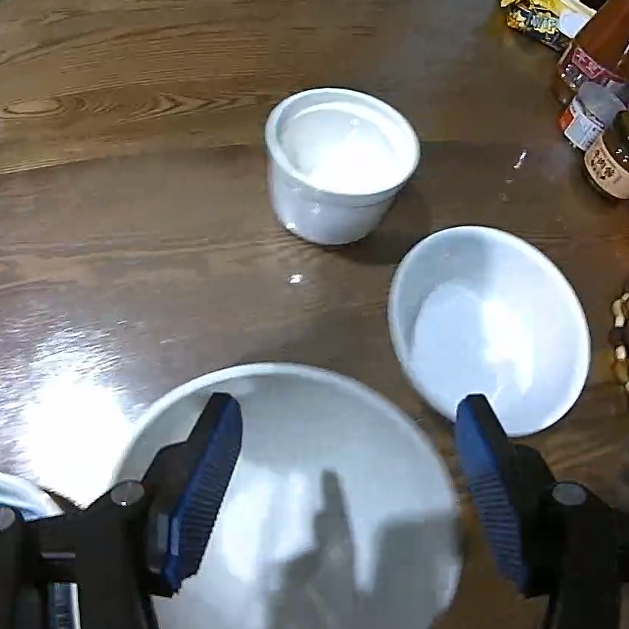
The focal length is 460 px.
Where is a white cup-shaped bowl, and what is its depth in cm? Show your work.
Location: (342, 150)
Endpoints: (269, 166), (416, 166)
Size in the image = 416 - 269 = 147 px
Actual size ~ 7.9 cm
Depth = focal length * actual size / size in the image = 460 * 7.9 / 147 = 24.7 cm
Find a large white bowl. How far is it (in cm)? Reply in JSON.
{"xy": [329, 571], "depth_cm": 18.2}
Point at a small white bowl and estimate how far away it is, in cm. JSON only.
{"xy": [479, 313], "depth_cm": 27.4}
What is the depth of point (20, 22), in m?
0.335
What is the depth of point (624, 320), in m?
0.298
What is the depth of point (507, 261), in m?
0.257
